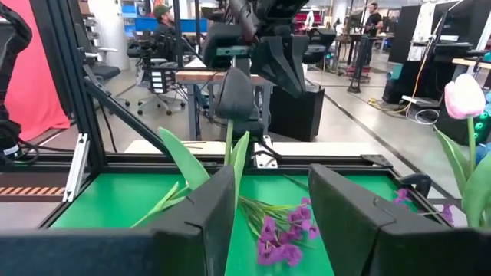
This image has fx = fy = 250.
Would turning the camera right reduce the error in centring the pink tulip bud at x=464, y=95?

yes

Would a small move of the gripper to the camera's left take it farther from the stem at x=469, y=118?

yes

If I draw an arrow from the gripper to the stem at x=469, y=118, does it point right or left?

right

